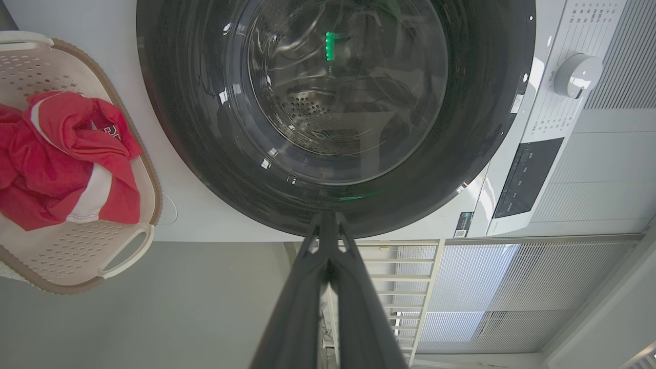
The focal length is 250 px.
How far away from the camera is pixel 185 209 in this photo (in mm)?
484

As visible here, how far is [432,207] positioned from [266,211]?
10.50 inches

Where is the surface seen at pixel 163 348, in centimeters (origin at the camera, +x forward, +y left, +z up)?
(58.8, 40.4, -41.9)

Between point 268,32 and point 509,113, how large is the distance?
1.082 ft

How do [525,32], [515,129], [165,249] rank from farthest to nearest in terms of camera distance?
[165,249] > [515,129] > [525,32]

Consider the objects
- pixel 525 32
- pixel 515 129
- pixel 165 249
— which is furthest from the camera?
pixel 165 249

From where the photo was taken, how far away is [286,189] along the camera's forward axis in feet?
1.35

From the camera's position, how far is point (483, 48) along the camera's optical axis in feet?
0.94

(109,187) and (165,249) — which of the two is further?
(165,249)

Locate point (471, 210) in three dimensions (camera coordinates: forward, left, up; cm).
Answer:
(44.5, -25.7, -6.0)

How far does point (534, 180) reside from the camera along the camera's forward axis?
16.32 inches

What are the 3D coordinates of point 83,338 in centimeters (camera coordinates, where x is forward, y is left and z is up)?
(40.8, 42.9, -28.3)

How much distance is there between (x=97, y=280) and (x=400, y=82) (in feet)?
1.59

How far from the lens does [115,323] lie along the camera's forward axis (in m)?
0.47

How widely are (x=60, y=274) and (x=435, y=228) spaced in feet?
1.91

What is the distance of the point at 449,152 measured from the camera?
0.35 m

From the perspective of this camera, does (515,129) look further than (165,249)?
No

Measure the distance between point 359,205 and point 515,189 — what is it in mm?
273

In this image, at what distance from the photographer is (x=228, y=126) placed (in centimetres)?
36.4

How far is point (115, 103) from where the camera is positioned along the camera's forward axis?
1.196 ft

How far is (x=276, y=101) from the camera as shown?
385 mm

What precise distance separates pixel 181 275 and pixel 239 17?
66.2cm
